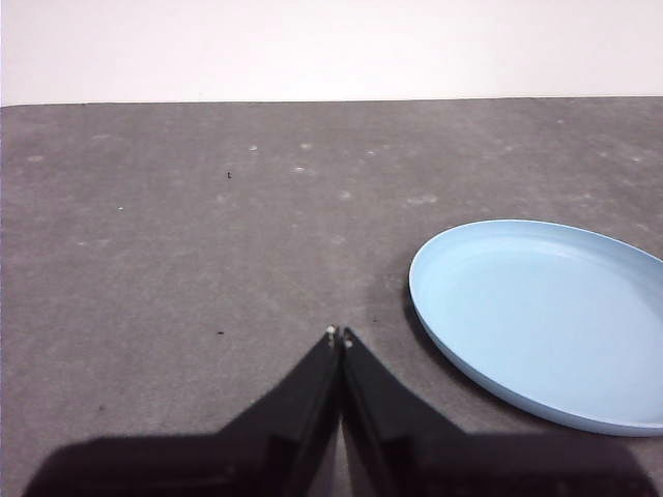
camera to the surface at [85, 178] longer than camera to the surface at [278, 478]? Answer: Yes
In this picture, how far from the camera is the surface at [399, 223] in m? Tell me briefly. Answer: Looks like 0.43 m.
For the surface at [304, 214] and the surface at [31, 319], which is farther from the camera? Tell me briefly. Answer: That would be the surface at [304, 214].
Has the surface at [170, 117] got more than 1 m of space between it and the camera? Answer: No
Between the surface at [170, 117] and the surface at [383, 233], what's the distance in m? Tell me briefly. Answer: Straight line: 0.40 m.
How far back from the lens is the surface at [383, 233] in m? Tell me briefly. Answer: That's 0.41 m.
